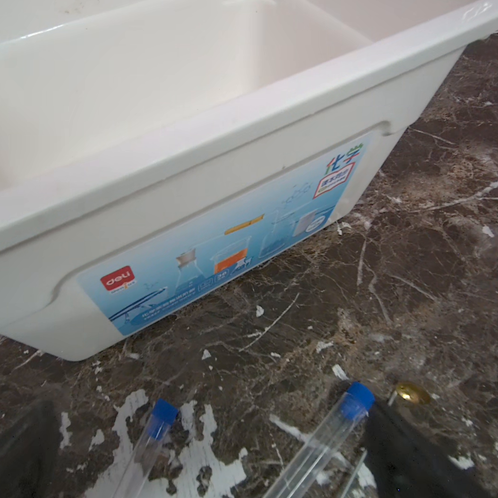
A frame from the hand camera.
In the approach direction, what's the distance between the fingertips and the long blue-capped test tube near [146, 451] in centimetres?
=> 6.4 centimetres
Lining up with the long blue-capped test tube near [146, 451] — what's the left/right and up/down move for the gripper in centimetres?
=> 3.8 centimetres left, then 11.9 centimetres down
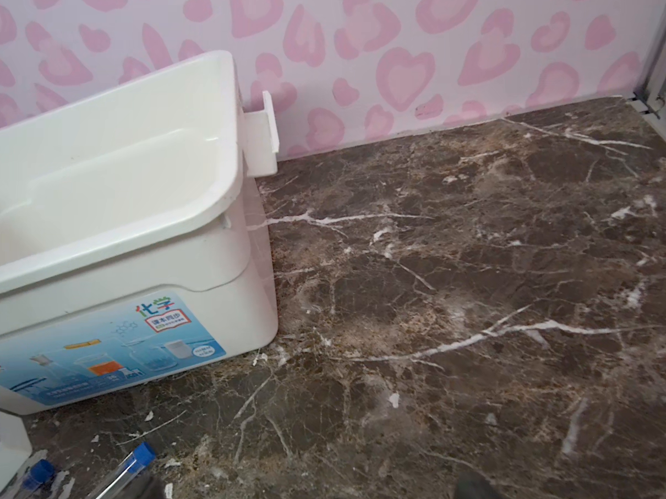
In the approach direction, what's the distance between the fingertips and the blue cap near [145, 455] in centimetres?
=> 15.1 centimetres
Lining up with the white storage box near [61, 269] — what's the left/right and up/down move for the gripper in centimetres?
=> 13.5 centimetres left, then 0.1 centimetres up
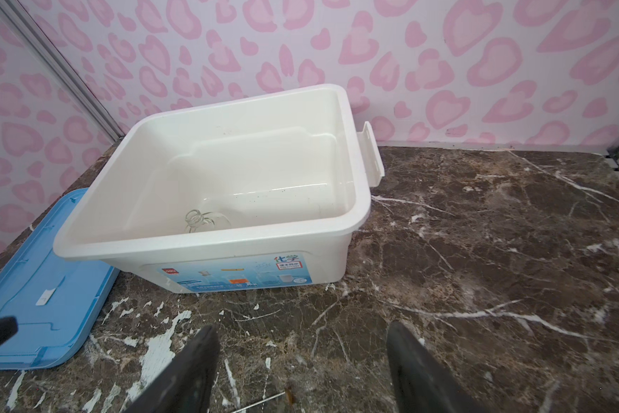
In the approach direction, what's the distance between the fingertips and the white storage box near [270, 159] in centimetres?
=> 34.8 centimetres
